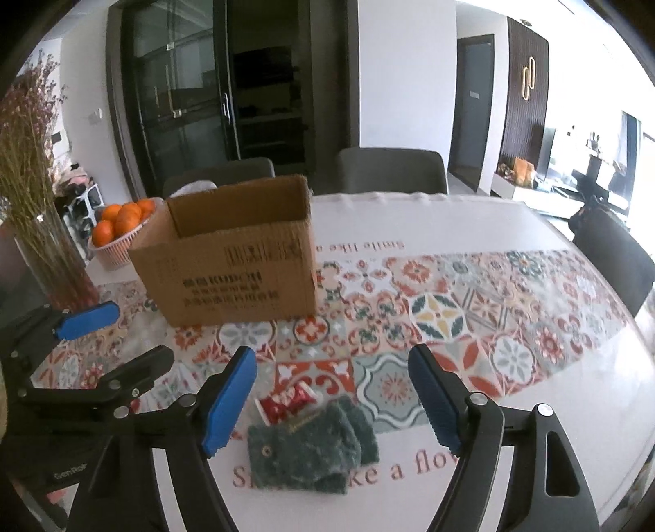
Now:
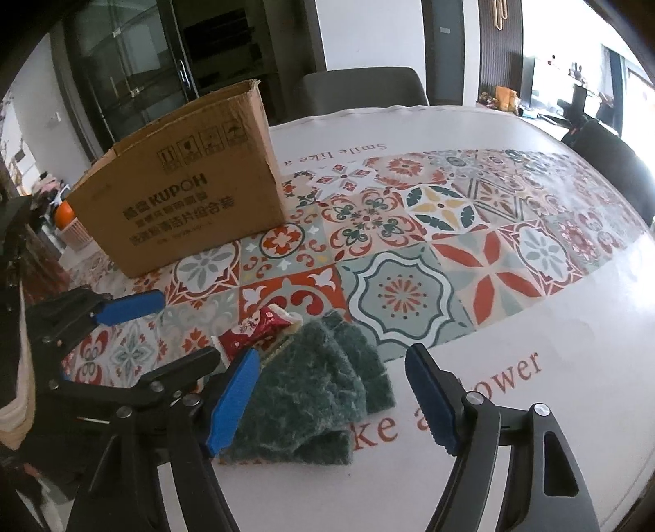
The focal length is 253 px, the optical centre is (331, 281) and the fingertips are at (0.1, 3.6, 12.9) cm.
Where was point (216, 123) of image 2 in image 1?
[279, 240]
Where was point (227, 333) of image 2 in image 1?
[267, 399]
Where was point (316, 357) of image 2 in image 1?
[334, 427]
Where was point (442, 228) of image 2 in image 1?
[435, 336]
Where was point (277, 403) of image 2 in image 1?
[305, 453]
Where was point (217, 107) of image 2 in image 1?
[282, 228]
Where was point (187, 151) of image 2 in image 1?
[251, 254]
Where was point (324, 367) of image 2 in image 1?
[338, 434]
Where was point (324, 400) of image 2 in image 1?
[336, 454]
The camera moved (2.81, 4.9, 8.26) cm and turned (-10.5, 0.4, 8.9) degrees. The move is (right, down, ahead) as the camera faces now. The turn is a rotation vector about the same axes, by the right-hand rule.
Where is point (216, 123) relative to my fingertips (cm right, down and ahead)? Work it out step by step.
Match in image 1: (279, 240)
Lens distortion: too large to triangulate
Depth by eye ≈ 16.0 cm
Right of the camera ≈ -9.3 cm
Down from the camera ≈ -12.8 cm
Offset = (right, down, depth) - fingertips = (-9.3, -12.8, 16.0) - (0.1, 3.6, 12.9) = (-9.4, -16.4, 3.1) cm
Would the fingertips close on that exact spot? no
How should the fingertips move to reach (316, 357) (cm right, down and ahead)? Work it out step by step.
Match in image 1: (334, 427)
Lens distortion: too large to triangulate
Depth by eye ≈ 14.6 cm
Right of the camera = (x - centre x) · depth / focal length = (316 - 331) · 14.6 / 253 = -0.9 cm
Down from the camera = (y - centre y) · depth / focal length = (357 - 281) · 14.6 / 253 = 4.4 cm
Offset = (right, down, depth) - fingertips = (-0.9, 4.4, 14.6) - (0.1, 3.6, 12.9) = (-1.0, 0.8, 1.7) cm
Would the fingertips close on that exact spot? maybe
